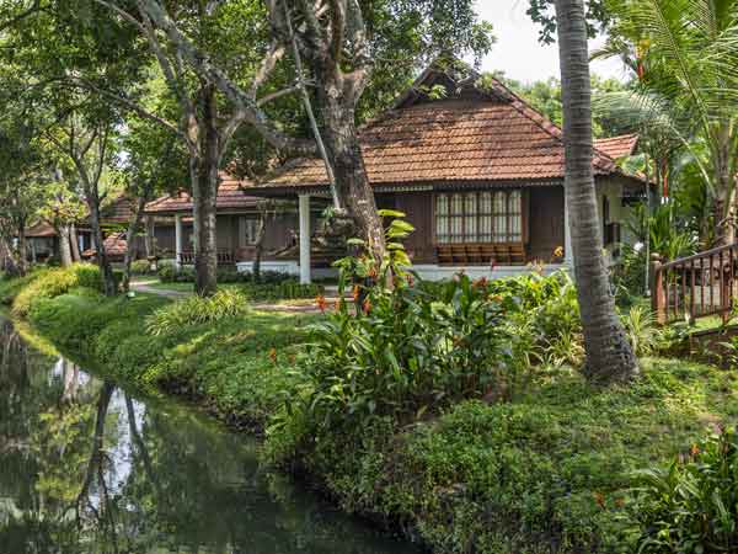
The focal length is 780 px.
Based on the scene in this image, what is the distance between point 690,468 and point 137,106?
14.2 metres

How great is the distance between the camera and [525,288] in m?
10.6

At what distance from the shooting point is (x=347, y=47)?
1664 centimetres

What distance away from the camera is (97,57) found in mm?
16266

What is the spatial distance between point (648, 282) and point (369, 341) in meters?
8.60

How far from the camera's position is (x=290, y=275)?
24547mm

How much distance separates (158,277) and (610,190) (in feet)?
64.8

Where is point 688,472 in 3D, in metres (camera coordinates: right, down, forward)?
(2.07, 1.26, 5.06)

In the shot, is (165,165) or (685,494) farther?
(165,165)

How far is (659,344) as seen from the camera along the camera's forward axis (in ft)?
30.7

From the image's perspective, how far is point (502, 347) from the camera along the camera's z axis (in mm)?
8078

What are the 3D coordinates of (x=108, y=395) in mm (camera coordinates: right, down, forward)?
(-4549, 2076, 13672)

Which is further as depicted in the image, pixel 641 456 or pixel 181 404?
pixel 181 404

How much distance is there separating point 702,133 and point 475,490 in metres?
9.48

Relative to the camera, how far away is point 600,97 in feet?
50.6

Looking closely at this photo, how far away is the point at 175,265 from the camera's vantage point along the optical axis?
33281 mm

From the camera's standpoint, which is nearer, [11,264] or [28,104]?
[28,104]

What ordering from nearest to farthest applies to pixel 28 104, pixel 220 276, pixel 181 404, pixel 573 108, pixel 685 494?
pixel 685 494 < pixel 573 108 < pixel 181 404 < pixel 28 104 < pixel 220 276

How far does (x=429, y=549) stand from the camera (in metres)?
6.64

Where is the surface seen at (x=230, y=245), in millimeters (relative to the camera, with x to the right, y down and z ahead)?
(-5578, -1264, 31516)

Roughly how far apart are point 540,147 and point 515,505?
13.8 m

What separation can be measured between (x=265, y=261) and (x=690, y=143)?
1464 cm

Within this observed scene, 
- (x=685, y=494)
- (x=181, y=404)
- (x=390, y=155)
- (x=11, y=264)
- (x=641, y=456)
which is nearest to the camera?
(x=685, y=494)
